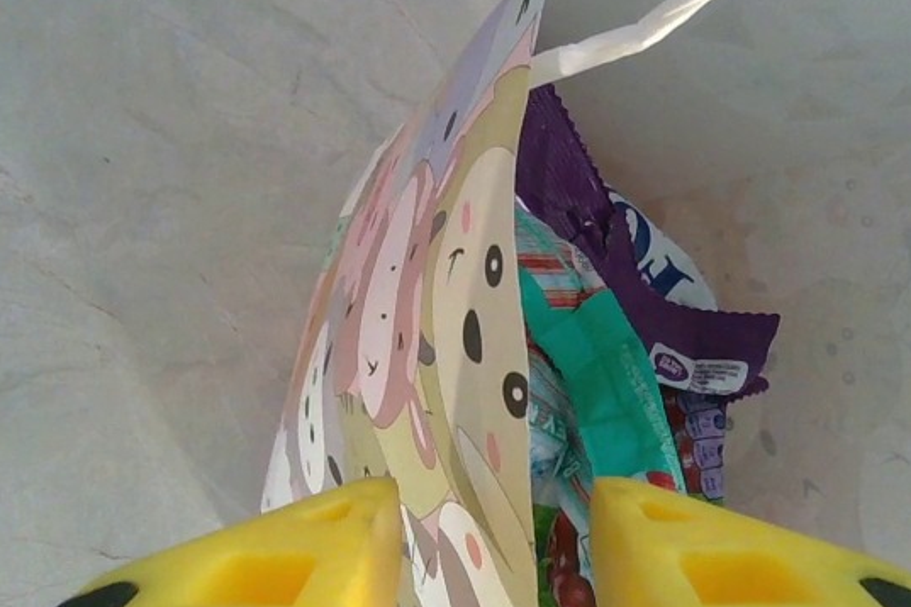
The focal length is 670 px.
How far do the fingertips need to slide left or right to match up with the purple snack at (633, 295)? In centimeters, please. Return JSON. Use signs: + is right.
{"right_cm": 4.3}
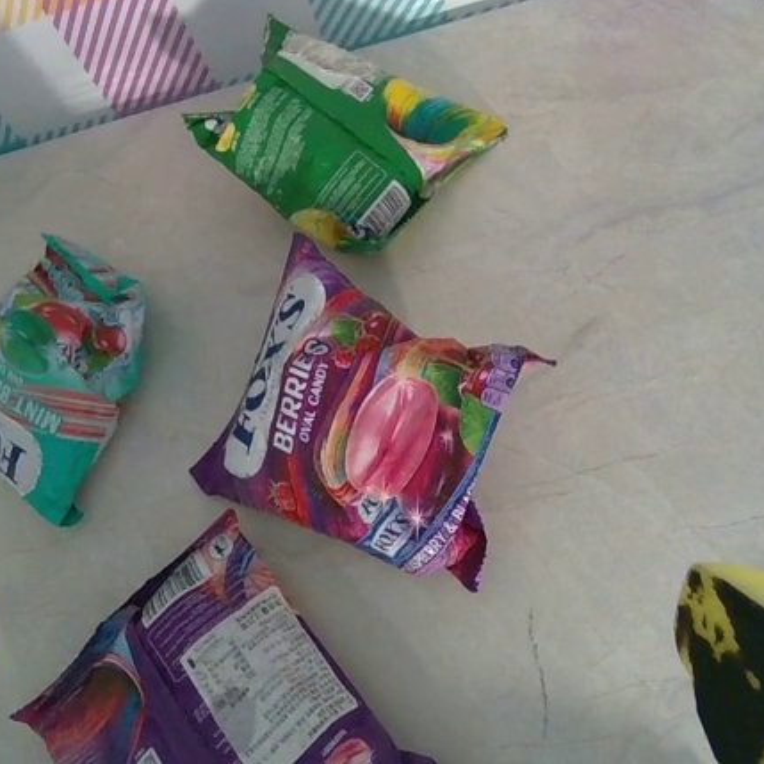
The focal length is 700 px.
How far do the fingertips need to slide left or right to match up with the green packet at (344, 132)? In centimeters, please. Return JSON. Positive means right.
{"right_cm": 1.1}
